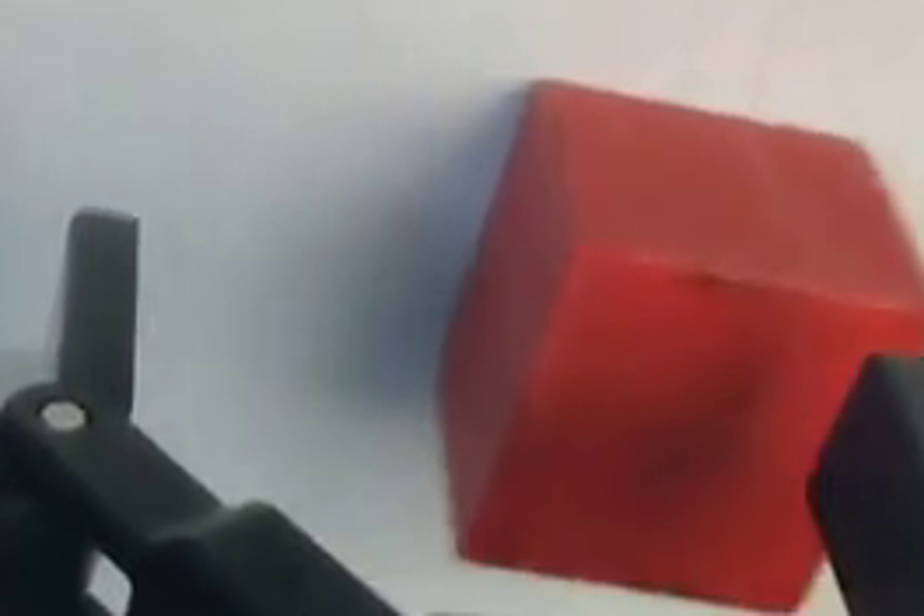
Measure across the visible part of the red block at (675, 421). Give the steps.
True size: about 6.8 cm
Edges: (643, 589), (735, 119)
Size in the image = sqrt((735 - 643)^2 + (589 - 119)^2) = 479 px
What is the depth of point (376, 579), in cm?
35.5
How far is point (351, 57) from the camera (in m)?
0.30
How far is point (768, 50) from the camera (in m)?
0.30
